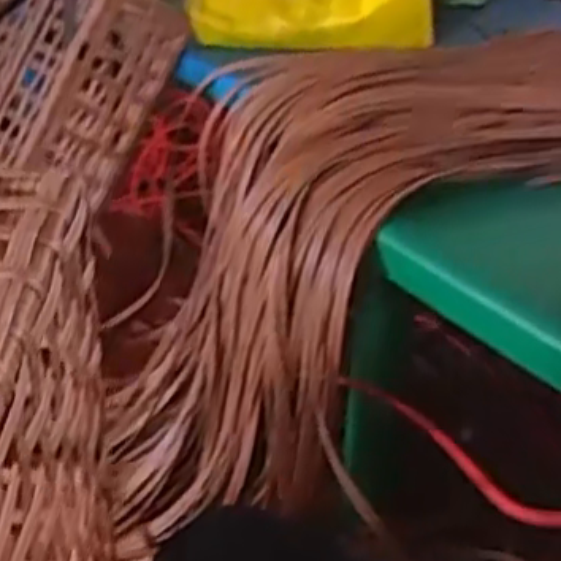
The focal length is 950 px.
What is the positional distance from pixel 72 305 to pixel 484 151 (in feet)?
1.650

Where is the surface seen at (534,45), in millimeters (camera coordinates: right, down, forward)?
(288, -267, 1093)

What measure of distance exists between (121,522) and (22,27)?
2.768 ft

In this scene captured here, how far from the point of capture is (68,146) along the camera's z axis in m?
1.210

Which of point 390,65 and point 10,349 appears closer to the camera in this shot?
point 10,349

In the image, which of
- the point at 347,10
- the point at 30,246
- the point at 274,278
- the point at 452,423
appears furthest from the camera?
the point at 452,423

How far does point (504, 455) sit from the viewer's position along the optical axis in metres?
1.322

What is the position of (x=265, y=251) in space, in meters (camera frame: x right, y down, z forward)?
(-0.014, -0.027, 0.889)

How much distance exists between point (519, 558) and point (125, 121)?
69.3 cm

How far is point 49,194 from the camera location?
1.638ft

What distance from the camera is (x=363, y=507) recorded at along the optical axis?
0.832m

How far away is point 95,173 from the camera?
1.198 meters

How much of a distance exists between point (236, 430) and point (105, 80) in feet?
1.586

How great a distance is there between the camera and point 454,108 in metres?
0.931

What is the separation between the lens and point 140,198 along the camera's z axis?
6.159 ft

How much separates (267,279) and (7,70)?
0.875m

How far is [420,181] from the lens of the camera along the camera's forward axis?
2.785ft

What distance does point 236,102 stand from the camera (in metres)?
1.045

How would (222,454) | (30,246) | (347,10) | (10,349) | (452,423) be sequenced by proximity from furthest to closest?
(452,423) > (347,10) > (222,454) > (30,246) > (10,349)

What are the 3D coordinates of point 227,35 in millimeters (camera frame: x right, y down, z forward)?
(-66, -304, 1179)

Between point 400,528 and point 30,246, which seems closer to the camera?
point 30,246

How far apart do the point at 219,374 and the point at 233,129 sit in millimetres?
273

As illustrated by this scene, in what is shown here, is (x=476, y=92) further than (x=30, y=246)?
Yes
